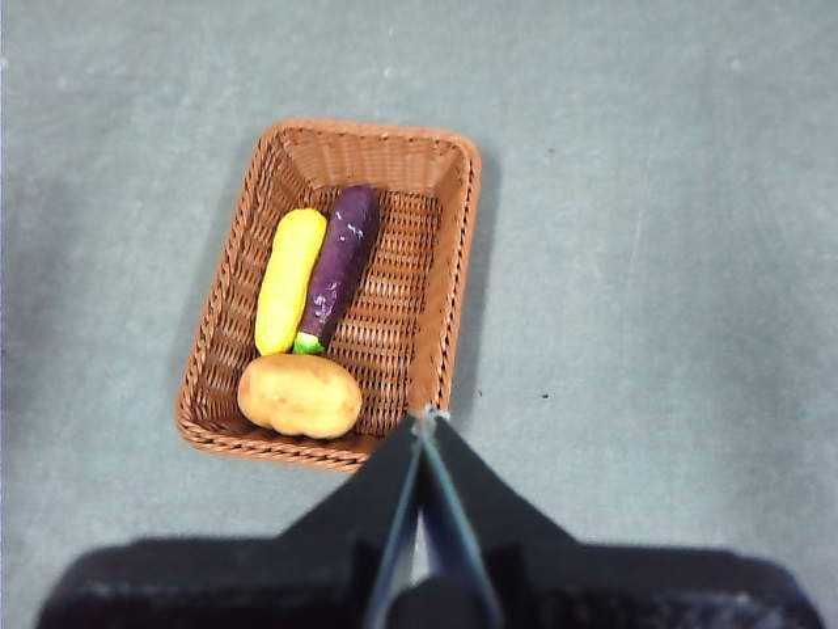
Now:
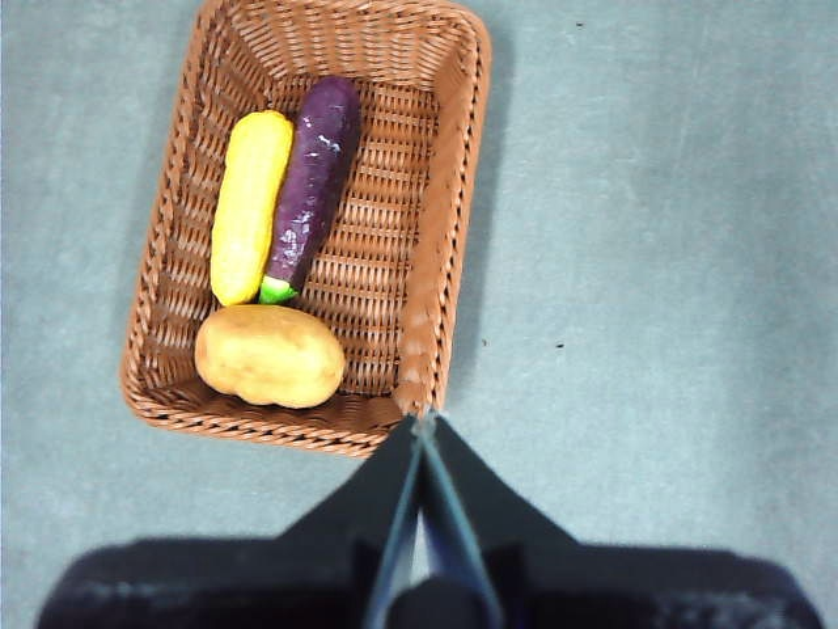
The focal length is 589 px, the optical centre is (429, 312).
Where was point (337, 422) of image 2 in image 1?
[354, 449]
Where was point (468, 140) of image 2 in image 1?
[463, 227]
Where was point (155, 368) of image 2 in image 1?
[204, 404]
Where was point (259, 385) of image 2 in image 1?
[291, 415]
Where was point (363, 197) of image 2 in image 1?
[380, 275]
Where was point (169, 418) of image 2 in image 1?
[213, 442]
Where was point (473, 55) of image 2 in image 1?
[467, 167]
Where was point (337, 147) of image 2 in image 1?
[361, 233]
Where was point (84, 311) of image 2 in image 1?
[143, 367]
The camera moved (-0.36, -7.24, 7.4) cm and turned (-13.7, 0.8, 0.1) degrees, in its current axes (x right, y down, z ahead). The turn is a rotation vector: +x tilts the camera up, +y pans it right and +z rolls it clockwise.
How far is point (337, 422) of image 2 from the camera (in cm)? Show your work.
In image 1: (354, 449)
Lens distortion: small
With the camera's turn undone = (354, 449) rotated by (13.7, -0.8, -0.1) degrees = (348, 306)
Parallax in y = 306 - 422 = -116 px
Pixels from centre = 306 - 312 = -6 px
Depth = (focal length * move down - pixels from centre * move ahead) / parallax = (589 * (-7.24) - (-6) * 7.4) / (-116) = (-4264.36 - (-44.4)) / (-116) = -4219.96 / (-116) = 36.4 cm
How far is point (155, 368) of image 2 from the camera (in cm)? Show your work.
In image 1: (204, 404)
Lens distortion: small
With the camera's turn undone = (204, 404) rotated by (13.7, -0.8, -0.1) degrees = (197, 263)
Parallax in y = 263 - 368 = -105 px
Pixels from centre = 263 - 312 = -49 px
Depth = (focal length * move down - pixels from centre * move ahead) / parallax = (589 * (-7.24) - (-49) * 7.4) / (-105) = (-4264.36 - (-362.6)) / (-105) = -3901.76 / (-105) = 37.2 cm
